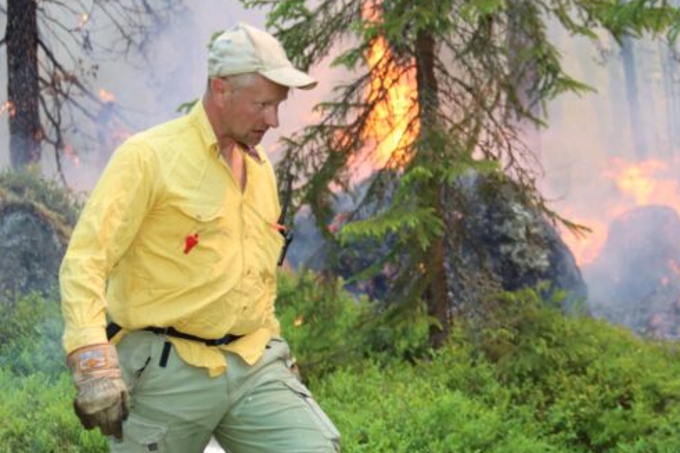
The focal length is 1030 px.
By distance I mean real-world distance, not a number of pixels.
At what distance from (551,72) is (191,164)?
5141 mm

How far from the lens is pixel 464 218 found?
9.54 m

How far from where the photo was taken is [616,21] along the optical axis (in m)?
7.89

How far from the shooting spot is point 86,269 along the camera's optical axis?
4039mm

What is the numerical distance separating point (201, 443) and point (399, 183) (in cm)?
454

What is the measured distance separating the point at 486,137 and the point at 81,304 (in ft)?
19.6

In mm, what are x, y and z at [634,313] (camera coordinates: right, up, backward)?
(5633, -1652, -19125)

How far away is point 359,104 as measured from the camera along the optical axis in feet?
30.4

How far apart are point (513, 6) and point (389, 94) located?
1.35 meters

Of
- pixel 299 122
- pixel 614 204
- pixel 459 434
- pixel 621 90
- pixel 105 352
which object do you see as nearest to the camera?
pixel 105 352

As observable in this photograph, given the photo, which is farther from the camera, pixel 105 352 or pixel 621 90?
pixel 621 90

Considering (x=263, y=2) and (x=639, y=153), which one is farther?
(x=639, y=153)

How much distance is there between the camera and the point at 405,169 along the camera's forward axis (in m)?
9.17

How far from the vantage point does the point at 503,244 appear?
1445 cm

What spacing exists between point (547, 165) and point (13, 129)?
73.3ft

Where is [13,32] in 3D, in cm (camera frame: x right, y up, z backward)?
(-433, 256, -1459)

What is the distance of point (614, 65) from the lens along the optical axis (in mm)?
40543

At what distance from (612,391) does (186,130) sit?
5151mm

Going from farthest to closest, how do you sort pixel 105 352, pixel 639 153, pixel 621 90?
pixel 621 90, pixel 639 153, pixel 105 352

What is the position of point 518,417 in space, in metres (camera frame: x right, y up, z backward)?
(1.39, -1.48, -7.82)

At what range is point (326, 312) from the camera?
9704mm

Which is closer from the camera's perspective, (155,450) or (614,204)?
(155,450)

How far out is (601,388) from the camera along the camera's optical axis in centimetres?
835
